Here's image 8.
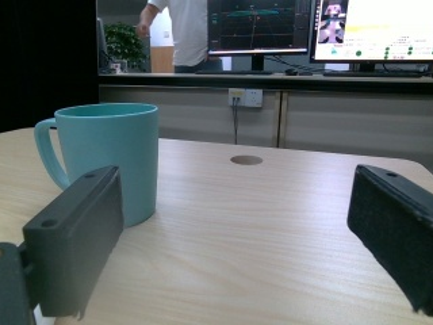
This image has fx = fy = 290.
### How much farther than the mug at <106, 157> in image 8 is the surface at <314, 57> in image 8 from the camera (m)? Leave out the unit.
1.38

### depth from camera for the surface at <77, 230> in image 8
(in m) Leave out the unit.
0.07

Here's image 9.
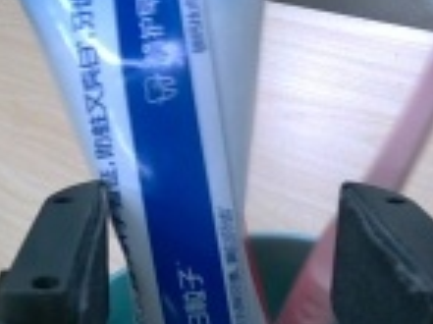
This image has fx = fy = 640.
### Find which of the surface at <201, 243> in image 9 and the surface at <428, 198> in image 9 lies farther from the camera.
surface at <428, 198> in image 9

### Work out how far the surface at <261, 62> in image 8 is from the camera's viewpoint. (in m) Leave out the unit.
1.80

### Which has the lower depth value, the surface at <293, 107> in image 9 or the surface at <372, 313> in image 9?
surface at <372, 313> in image 9

